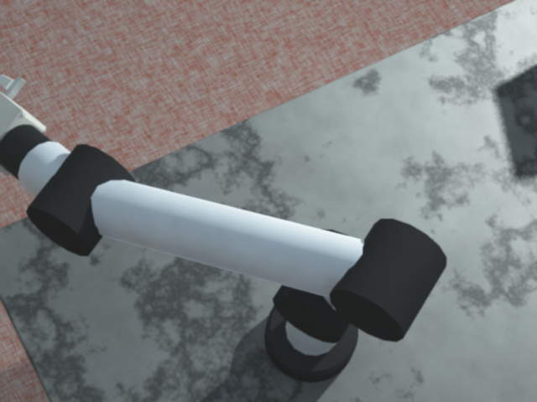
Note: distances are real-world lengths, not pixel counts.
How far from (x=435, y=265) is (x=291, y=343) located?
271mm

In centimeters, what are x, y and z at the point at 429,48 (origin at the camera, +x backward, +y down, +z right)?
(-154.2, -19.1, 20.2)

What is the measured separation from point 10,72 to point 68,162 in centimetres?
136.1

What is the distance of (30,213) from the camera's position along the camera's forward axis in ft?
3.99

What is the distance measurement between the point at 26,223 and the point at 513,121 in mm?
599

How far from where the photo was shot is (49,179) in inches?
48.15

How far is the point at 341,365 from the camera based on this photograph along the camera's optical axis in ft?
4.35

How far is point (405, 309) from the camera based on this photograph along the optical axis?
1087 mm

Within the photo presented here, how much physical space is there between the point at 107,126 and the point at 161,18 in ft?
0.92

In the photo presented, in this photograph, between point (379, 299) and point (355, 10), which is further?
point (355, 10)

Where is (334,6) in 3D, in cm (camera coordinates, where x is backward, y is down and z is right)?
(-264.9, -42.0, 14.2)

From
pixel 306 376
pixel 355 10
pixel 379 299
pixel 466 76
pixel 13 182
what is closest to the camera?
pixel 379 299

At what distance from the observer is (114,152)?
97.01 inches

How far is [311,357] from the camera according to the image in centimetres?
132.6

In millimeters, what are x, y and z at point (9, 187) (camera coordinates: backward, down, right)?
(-2415, -27, -508)

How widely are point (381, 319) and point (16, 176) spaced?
419 mm

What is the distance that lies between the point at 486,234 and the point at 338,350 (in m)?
0.24

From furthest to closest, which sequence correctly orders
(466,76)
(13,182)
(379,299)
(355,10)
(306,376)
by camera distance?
(355,10), (13,182), (466,76), (306,376), (379,299)

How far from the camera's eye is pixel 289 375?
1341 millimetres

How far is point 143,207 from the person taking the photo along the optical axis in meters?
1.18

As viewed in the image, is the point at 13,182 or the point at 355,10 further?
the point at 355,10

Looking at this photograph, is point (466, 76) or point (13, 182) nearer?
point (466, 76)

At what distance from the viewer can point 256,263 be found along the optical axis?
1.14 metres
